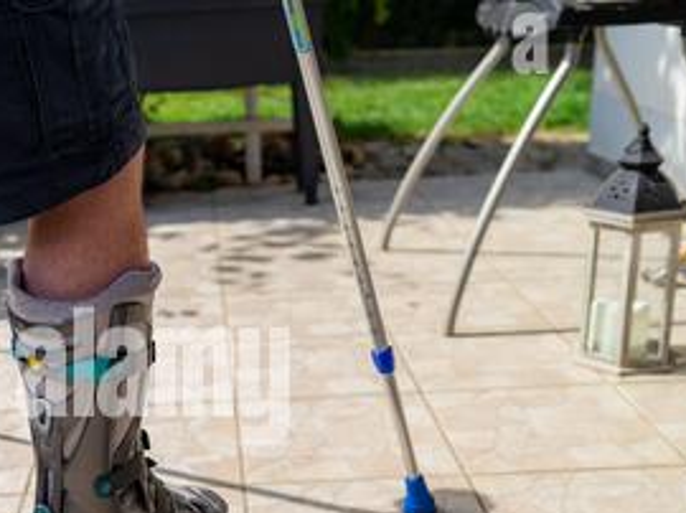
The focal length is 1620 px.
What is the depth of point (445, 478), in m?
2.203
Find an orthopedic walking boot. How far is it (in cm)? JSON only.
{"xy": [105, 468], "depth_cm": 182.8}
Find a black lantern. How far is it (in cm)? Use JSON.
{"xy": [633, 265], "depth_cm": 243.9}
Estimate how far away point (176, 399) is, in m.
2.547
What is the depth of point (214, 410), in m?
2.499
